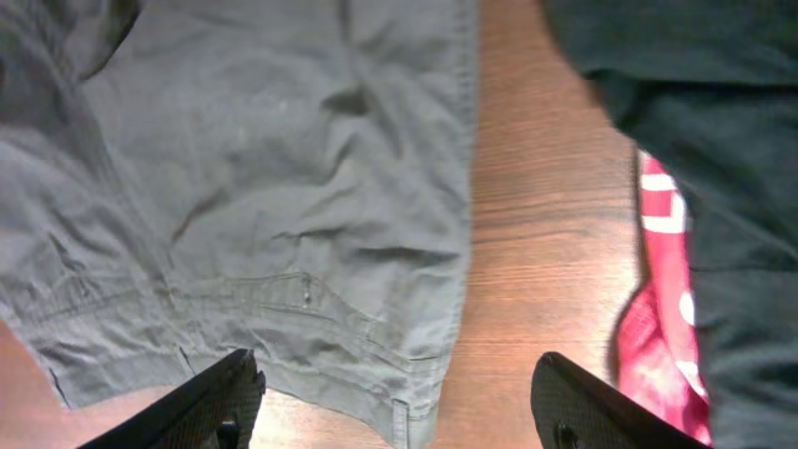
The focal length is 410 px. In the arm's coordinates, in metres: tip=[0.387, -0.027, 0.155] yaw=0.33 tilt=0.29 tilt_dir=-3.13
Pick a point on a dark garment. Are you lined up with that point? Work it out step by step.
Dark garment: at (688, 62)
Going straight down, the gripper lands at: (471, 194)
Error right in the picture ≈ 0.092 m
Error up in the picture ≈ 0.072 m
Picture right, in the arm's axes = (cos(yaw), sin(yaw)) = (cos(0.33), sin(0.33)) = (0.946, 0.324)
Picture up, in the arm's axes = (-sin(yaw), cos(yaw)) = (-0.324, 0.946)
Move = error right × picture right + error up × picture up = 0.092 × (0.946, 0.324) + 0.072 × (-0.324, 0.946) = (0.064, 0.098) m
Goal = tip + move = (0.387, -0.027) + (0.064, 0.098) = (0.451, 0.071) m
Length of the move = √(0.064² + 0.098²) = 0.117 m
Lined up (within 0.02 m)? 0.117 ≥ 0.02, so no
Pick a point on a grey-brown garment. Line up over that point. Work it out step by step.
Grey-brown garment: at (237, 151)
Going straight down, the gripper lands at: (471, 194)
Error right in the picture ≈ -0.163 m
Error up in the picture ≈ 0.018 m
Picture right, in the arm's axes = (cos(yaw), sin(yaw)) = (cos(0.33), sin(0.33)) = (0.946, 0.324)
Picture up, in the arm's axes = (-sin(yaw), cos(yaw)) = (-0.324, 0.946)
Move = error right × picture right + error up × picture up = -0.163 × (0.946, 0.324) + 0.018 × (-0.324, 0.946) = (-0.160, -0.036) m
Goal = tip + move = (0.387, -0.027) + (-0.160, -0.036) = (0.227, -0.063) m
Length of the move = √((-0.160)² + (-0.036)²) = 0.164 m
Lined up before moving (within 0.02 m)? 0.164 ≥ 0.02, so no
